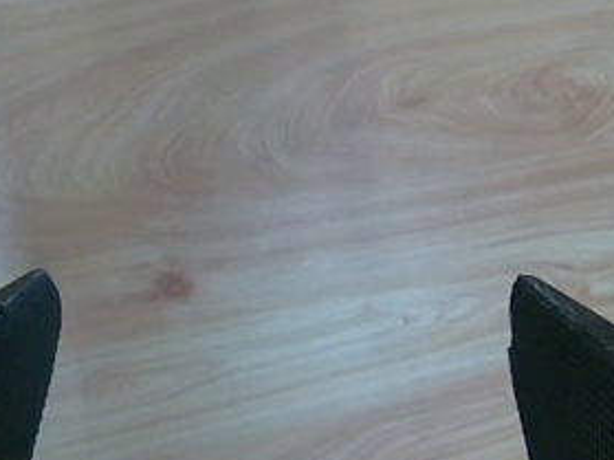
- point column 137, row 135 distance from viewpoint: 0.335 meters
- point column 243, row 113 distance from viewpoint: 0.347 meters
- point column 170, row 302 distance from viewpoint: 0.341 meters
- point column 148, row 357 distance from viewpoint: 0.340 meters
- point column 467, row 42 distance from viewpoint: 0.373 meters
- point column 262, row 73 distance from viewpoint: 0.348 meters
